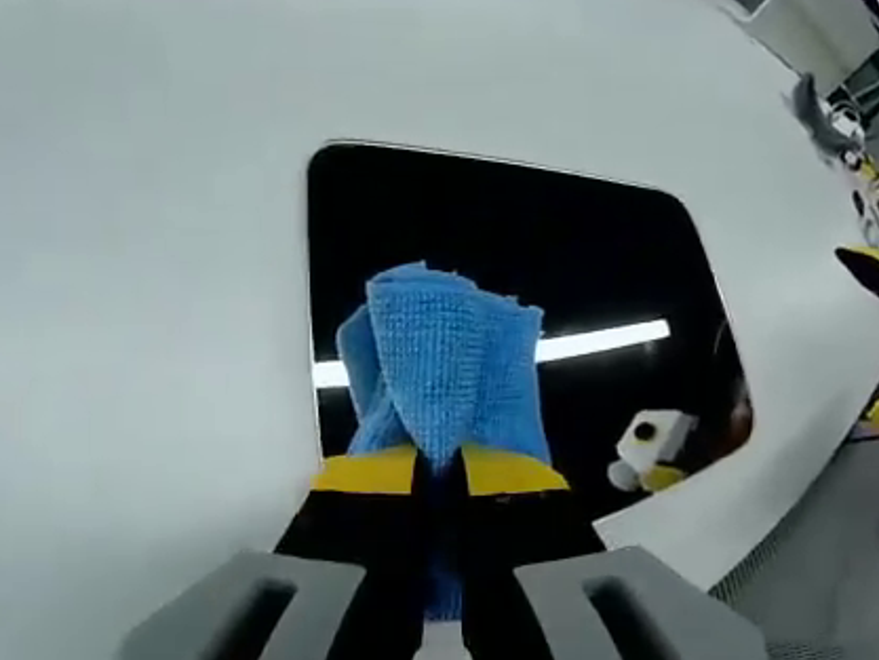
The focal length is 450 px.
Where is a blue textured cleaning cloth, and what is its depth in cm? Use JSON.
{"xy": [437, 351], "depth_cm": 12.4}
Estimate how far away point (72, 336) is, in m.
0.112
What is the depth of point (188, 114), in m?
0.165
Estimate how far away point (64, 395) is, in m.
0.103
